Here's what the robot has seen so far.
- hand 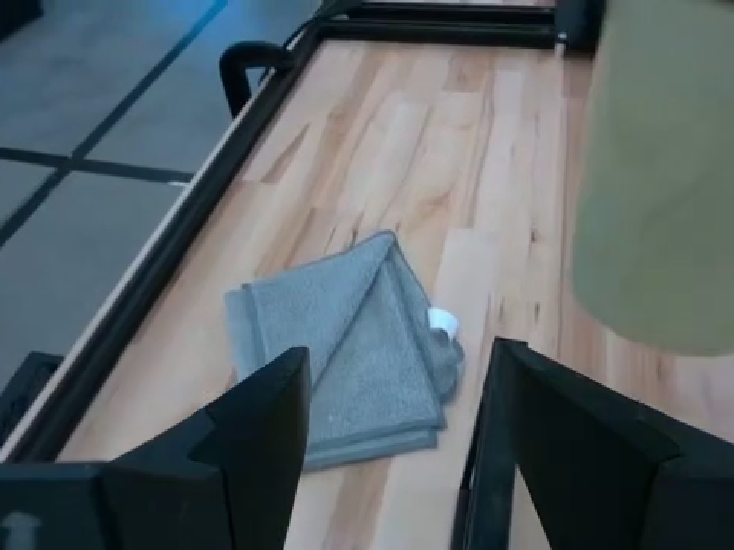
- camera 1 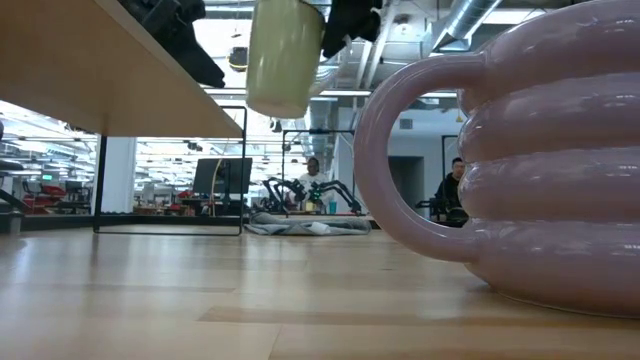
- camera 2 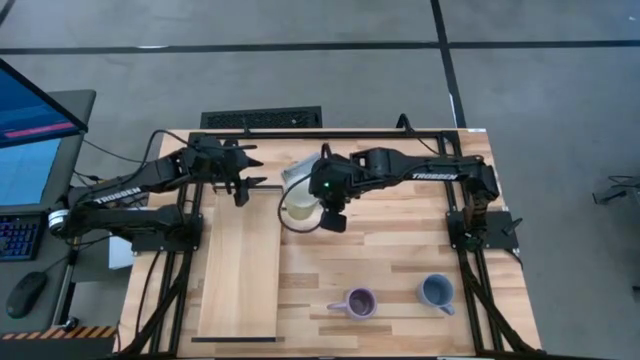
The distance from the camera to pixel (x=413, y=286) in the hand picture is 40 cm.
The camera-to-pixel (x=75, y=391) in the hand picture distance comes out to 36 cm.
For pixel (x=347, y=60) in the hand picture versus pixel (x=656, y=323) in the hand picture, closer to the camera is pixel (x=656, y=323) in the hand picture.
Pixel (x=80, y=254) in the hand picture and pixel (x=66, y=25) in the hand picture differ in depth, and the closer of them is pixel (x=80, y=254) in the hand picture.
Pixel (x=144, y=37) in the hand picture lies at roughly 259 cm from the camera.
